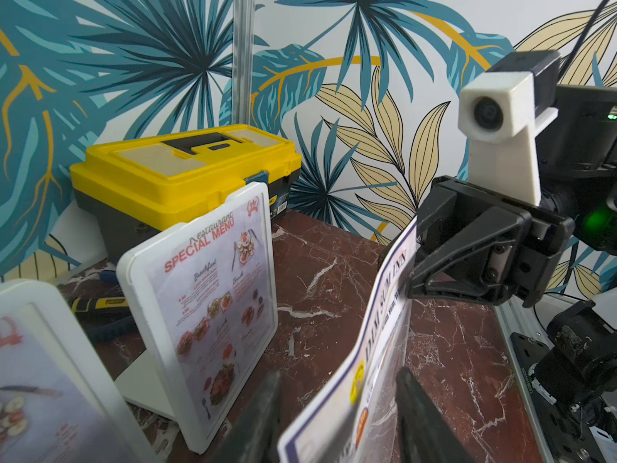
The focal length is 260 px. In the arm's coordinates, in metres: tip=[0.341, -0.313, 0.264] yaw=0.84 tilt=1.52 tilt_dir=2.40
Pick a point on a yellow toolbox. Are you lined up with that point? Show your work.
Yellow toolbox: pixel (147, 184)
Going straight down, the gripper lands at: (338, 377)
Gap right in the image: about -0.220 m
Gap up in the image: about 0.239 m
Image right, in the arm's axes = (cos(yaw), sin(yaw)) = (cos(0.84), sin(0.84)) = (0.667, 0.745)
Image up, in the arm's axes = (-sin(yaw), cos(yaw)) = (-0.745, 0.667)
Move = gap right * image right + gap up * image up = -0.220 * (0.667, 0.745) + 0.239 * (-0.745, 0.667) = (-0.325, -0.004) m
New position = tip + move = (0.341, -0.313) + (-0.325, -0.004) = (0.016, -0.317) m
Length of the move = sqrt((-0.325)^2 + (-0.004)^2) = 0.325 m
Lined up (within 0.02 m)? 0.325 >= 0.02, so no
